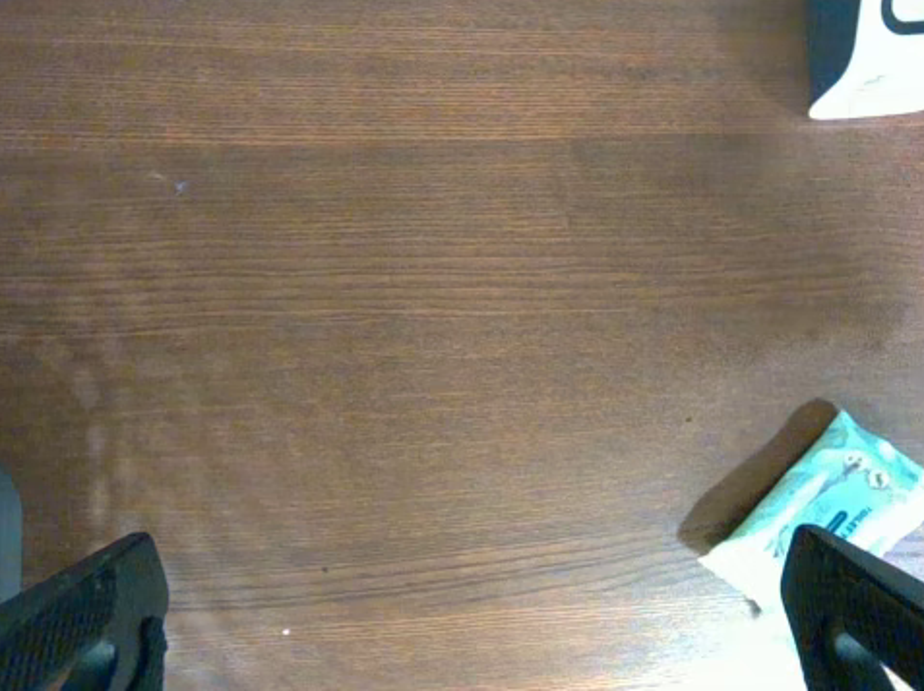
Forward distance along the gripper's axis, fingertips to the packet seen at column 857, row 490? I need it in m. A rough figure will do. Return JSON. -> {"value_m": 0.23}
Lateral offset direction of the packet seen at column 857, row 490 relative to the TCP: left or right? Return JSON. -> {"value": "right"}
